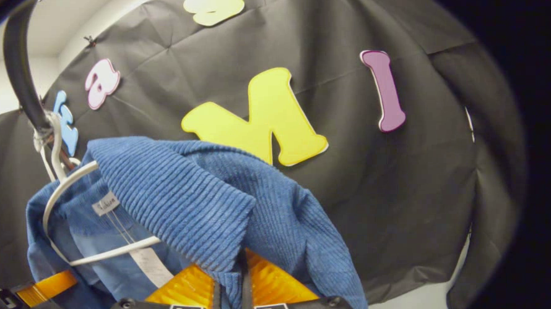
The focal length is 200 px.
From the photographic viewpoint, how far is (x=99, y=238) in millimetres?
124

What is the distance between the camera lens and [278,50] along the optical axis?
19.93 inches

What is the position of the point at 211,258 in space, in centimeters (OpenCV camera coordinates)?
(-3.2, 6.3, 8.8)

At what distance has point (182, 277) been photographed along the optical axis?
8.0cm

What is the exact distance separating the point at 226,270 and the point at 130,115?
648 millimetres

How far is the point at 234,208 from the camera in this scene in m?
0.104

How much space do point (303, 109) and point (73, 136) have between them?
89.6 cm

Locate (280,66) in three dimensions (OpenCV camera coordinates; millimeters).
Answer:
(28, -281, 511)

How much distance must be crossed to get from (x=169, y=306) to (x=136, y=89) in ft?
2.248

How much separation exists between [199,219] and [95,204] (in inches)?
4.99

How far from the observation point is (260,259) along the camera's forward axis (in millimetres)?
110

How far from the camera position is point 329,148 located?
0.544 m

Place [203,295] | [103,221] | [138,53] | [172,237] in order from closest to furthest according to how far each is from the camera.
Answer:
1. [203,295]
2. [172,237]
3. [103,221]
4. [138,53]

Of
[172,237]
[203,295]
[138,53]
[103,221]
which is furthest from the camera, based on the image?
[138,53]

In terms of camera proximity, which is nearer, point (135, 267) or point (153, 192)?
point (153, 192)

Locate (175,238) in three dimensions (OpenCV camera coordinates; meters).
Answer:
(-0.053, 0.052, 0.088)

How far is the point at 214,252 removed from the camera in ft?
0.294

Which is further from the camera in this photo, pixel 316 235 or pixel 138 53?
pixel 138 53

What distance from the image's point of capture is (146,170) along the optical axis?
9.6cm

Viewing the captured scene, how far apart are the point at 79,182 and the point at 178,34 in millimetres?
632

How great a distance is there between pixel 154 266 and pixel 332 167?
511 mm

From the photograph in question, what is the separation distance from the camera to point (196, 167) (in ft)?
0.359

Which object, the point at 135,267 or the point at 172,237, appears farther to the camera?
the point at 135,267
